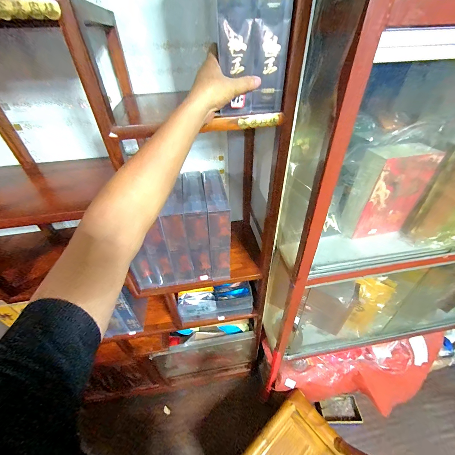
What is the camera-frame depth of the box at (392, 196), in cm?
61.6
